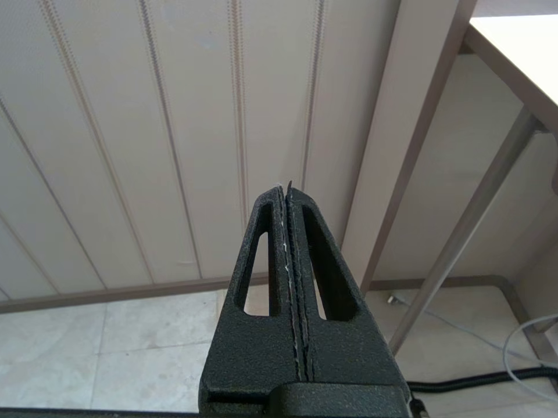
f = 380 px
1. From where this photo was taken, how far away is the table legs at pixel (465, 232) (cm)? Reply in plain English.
Along the camera's viewing axis, the table legs at pixel (465, 232) is 45.2 cm out.
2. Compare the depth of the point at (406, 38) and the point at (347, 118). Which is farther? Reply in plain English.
From the camera's viewpoint, the farther of the point at (406, 38) and the point at (347, 118) is the point at (347, 118).
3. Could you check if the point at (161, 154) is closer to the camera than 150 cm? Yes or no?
yes
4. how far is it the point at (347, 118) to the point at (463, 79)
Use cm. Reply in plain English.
The point at (347, 118) and the point at (463, 79) are 18.0 cm apart.
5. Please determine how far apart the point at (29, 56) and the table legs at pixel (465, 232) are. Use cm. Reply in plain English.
distance from the point at (29, 56) to the table legs at pixel (465, 232) is roughly 61.0 cm
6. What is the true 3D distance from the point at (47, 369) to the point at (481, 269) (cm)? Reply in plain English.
The Euclidean distance from the point at (47, 369) to the point at (481, 269) measures 108.3 cm.
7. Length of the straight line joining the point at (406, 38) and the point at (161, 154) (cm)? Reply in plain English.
The distance from the point at (406, 38) to the point at (161, 154) is 41.9 cm.
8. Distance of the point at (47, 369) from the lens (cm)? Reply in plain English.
Relative to the camera, the point at (47, 369) sits at a depth of 82.2 cm.
